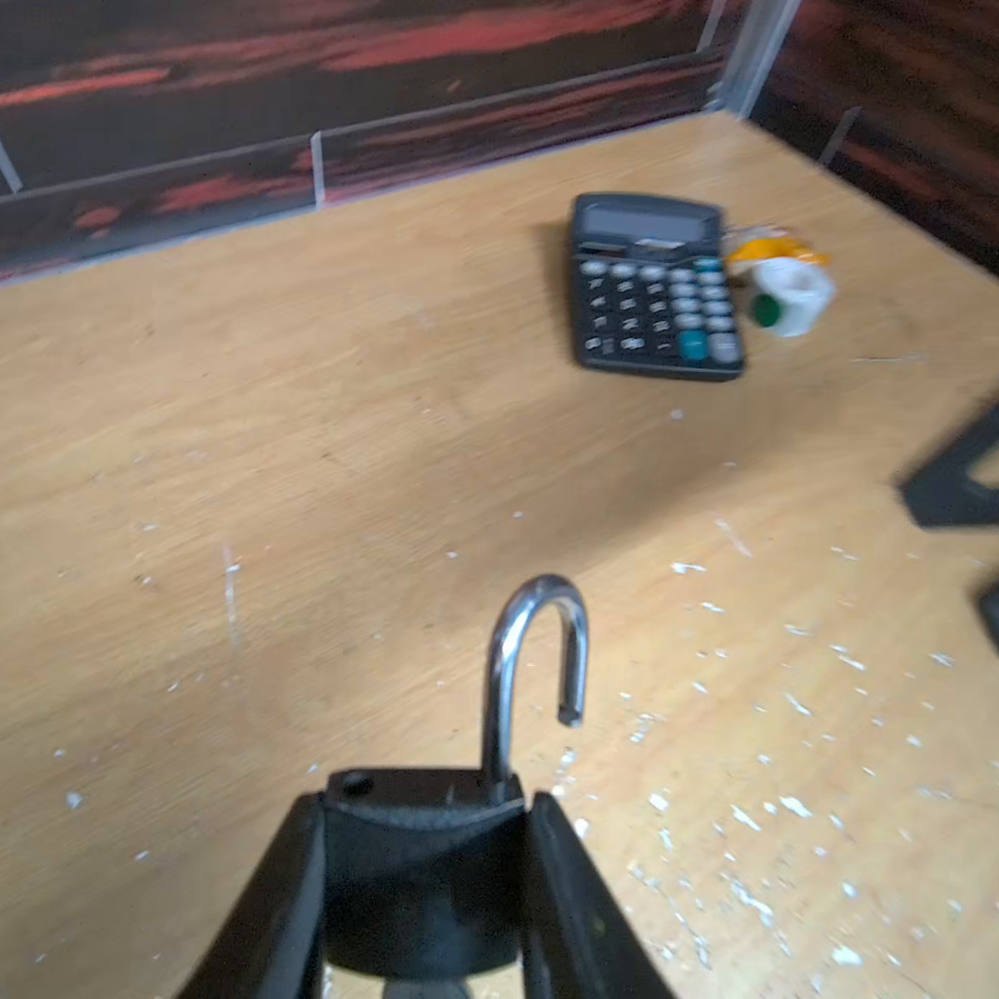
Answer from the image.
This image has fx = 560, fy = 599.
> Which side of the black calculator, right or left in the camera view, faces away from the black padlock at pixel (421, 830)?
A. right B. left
A
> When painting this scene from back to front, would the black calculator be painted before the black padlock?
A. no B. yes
B
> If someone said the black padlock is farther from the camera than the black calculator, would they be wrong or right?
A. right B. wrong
B
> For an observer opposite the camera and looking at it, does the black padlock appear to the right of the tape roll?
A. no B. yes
B
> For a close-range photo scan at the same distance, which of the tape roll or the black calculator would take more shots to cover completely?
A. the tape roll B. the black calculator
B
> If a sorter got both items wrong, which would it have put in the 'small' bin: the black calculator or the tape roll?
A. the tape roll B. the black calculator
B
